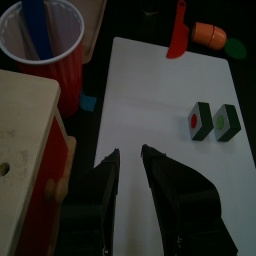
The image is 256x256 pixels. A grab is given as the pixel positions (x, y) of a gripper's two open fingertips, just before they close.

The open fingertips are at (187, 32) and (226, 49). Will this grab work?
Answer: Yes

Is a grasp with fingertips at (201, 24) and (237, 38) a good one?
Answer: No

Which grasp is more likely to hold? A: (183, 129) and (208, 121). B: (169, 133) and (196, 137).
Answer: A

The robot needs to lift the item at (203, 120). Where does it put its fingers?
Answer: [[190, 103], [200, 150]]

